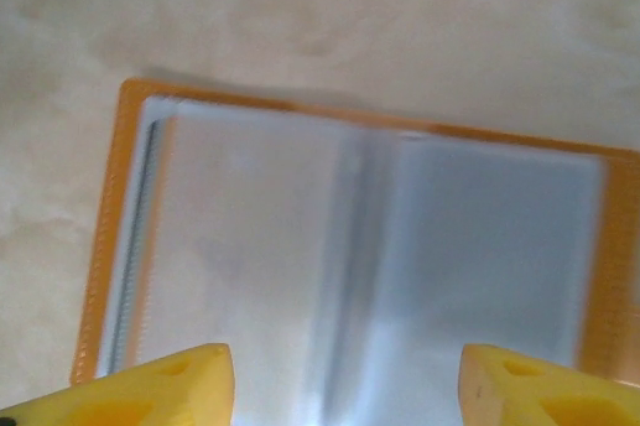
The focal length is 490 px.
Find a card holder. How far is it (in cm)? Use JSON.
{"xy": [369, 279], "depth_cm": 13.7}
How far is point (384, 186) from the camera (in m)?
0.137
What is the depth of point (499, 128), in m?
0.141
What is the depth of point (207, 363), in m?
0.080
